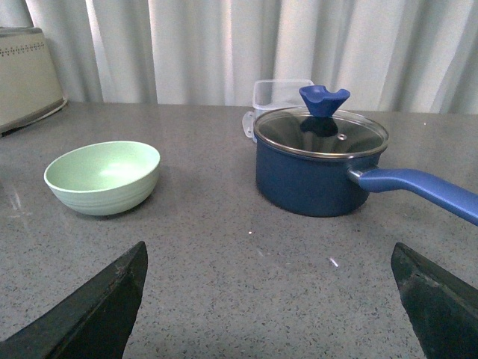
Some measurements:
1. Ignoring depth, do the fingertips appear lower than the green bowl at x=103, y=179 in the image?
yes
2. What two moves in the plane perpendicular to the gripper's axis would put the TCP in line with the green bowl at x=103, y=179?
202 millimeters left and 136 millimeters down
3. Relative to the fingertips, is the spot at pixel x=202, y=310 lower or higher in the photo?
lower
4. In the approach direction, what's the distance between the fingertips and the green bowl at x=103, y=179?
291 millimeters
